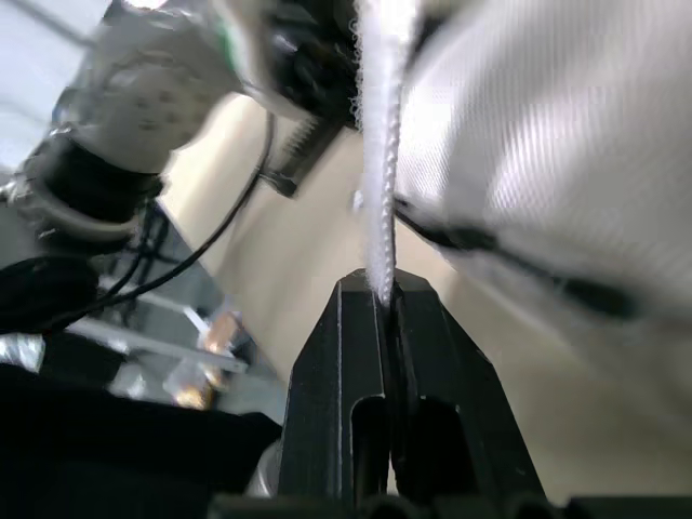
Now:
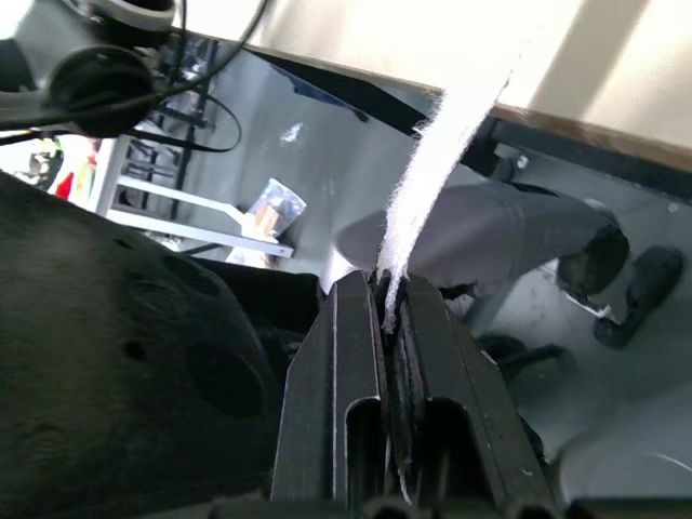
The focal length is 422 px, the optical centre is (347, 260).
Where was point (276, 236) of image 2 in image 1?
[232, 349]
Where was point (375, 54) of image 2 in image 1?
hidden
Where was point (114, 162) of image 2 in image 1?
hidden
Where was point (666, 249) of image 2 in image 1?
hidden
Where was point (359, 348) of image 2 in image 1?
on the gripper
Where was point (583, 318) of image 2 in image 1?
hidden
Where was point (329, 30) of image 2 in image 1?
[271, 303]
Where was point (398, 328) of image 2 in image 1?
on the gripper
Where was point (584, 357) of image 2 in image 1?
out of view
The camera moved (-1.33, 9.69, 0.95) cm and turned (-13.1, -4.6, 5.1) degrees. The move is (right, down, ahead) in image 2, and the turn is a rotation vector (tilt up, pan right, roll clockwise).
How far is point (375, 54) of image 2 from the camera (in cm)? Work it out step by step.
Same point in image 1: hidden, so can't triangulate
Estimated depth: about 19.1 cm
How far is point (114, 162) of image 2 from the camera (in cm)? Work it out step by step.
Same point in image 1: hidden, so can't triangulate
Estimated depth: about 121.4 cm
